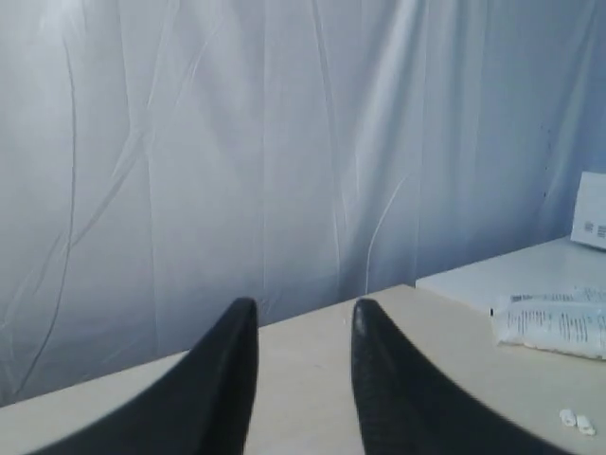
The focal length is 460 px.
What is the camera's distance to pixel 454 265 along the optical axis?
55.44 inches

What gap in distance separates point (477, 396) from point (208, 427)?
745 mm

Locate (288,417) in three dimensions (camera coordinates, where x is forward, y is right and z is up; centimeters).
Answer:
(66.3, -1.8, -29.8)

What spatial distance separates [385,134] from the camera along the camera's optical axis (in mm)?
1145

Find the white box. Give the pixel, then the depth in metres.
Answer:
(593, 210), 1.352 metres

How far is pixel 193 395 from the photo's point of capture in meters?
0.073

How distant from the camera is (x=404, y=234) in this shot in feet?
4.117

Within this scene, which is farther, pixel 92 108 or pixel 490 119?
pixel 490 119

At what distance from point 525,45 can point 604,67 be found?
0.487m

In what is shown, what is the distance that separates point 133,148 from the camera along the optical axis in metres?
0.834

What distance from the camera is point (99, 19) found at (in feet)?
2.509

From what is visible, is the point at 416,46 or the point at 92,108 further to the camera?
the point at 416,46

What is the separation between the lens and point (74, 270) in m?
0.816

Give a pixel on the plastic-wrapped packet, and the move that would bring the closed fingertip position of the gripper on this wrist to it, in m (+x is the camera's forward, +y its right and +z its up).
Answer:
(554, 323), offset (0.720, 0.450, -0.177)

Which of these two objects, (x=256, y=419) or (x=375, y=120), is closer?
(x=256, y=419)

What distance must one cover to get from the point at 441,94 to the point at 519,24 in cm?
34.9

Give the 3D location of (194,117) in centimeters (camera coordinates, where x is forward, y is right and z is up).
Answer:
(88.3, -20.2, 16.9)

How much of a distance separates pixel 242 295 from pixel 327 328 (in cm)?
20.6

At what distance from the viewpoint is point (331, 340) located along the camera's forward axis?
88.4 cm
